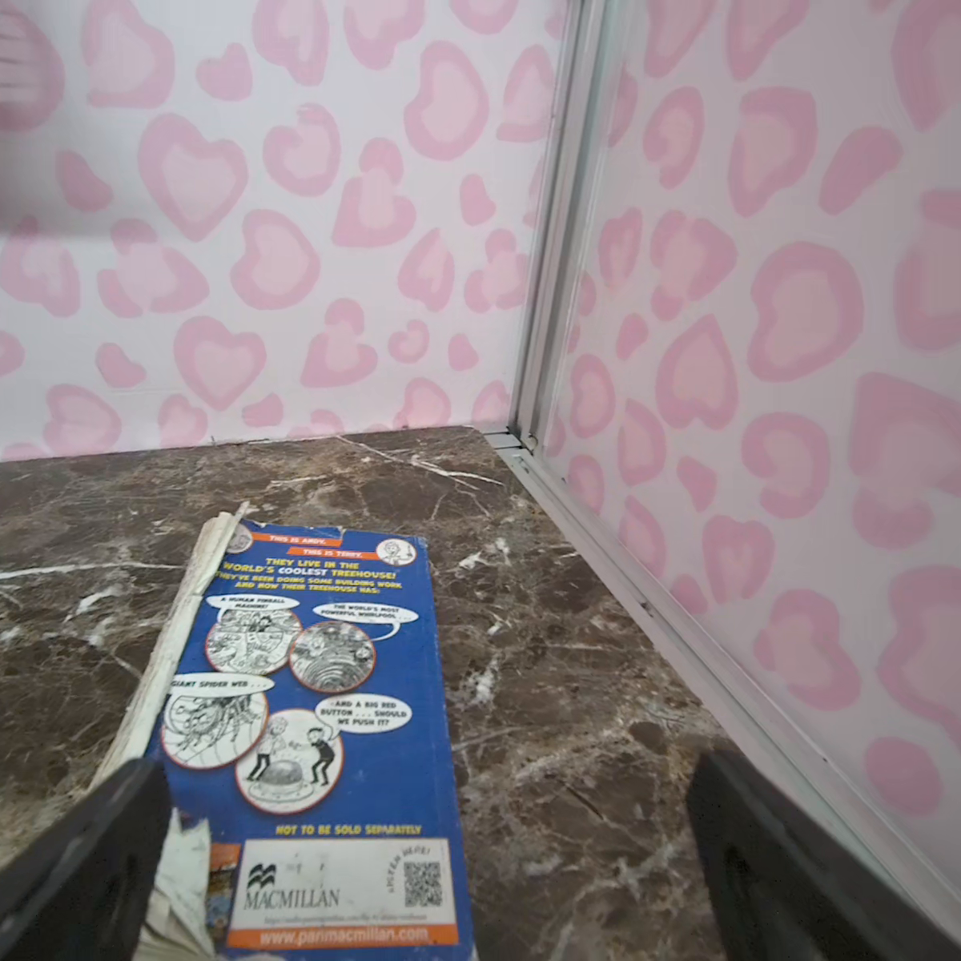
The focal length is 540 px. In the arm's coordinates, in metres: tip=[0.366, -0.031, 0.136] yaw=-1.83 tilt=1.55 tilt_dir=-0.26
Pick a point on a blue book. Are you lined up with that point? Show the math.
Blue book: pixel (300, 745)
Going straight down, the gripper lands: below the picture
Offset right in the picture ≈ -0.042 m
Offset up in the picture ≈ 0.077 m
Picture right, in the arm's axes = (cos(yaw), sin(yaw)) = (cos(-1.83), sin(-1.83)) = (-0.256, -0.967)
Picture up, in the arm's axes = (-sin(yaw), cos(yaw)) = (0.967, -0.256)
Move = offset right * picture right + offset up * picture up = -0.042 * (-0.256, -0.967) + 0.077 * (0.967, -0.256) = (0.085, 0.021) m
Target = tip + move = (0.366, -0.031) + (0.085, 0.021) = (0.451, -0.010) m
Distance to move = sqrt(0.085^2 + 0.021^2) = 0.088 m
Lined up (within 0.02 m)? 0.088 >= 0.02, so no
